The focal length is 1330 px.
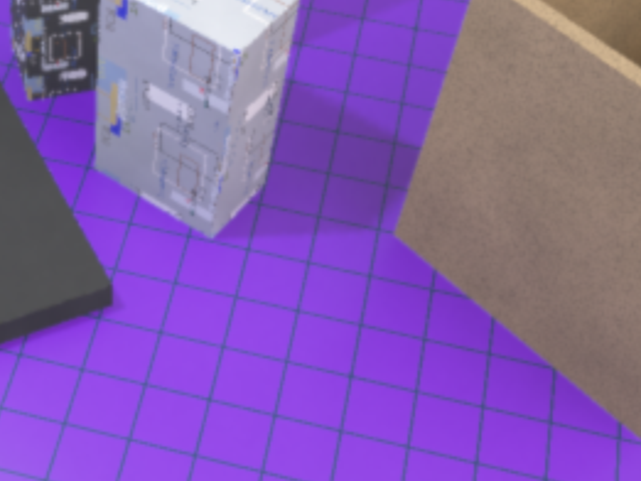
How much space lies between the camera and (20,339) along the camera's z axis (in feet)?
2.67

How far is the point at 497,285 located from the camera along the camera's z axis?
862 millimetres

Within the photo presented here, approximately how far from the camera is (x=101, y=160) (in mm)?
897

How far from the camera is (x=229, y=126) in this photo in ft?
2.64

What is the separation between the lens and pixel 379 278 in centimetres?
88.6
